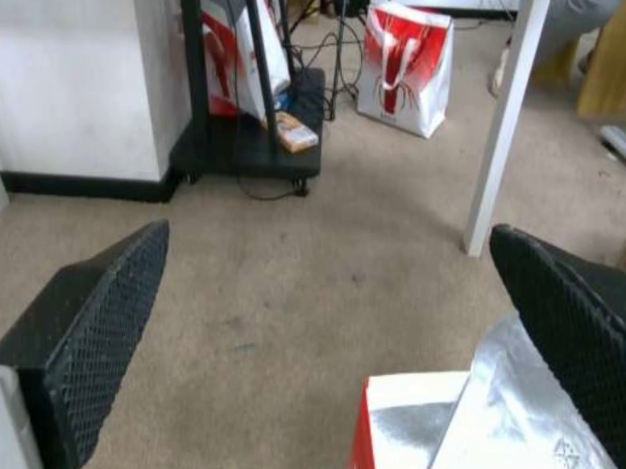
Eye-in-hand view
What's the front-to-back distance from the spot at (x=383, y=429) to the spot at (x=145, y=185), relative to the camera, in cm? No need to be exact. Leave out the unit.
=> 68
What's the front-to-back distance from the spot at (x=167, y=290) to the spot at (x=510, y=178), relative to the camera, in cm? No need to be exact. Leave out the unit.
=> 40
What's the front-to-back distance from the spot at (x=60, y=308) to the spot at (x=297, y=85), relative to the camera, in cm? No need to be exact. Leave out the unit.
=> 133
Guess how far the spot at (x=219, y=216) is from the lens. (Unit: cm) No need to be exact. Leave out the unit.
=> 102
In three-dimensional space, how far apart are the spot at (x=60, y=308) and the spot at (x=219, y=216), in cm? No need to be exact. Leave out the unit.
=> 97
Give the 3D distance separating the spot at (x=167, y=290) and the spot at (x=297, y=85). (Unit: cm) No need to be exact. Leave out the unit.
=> 80
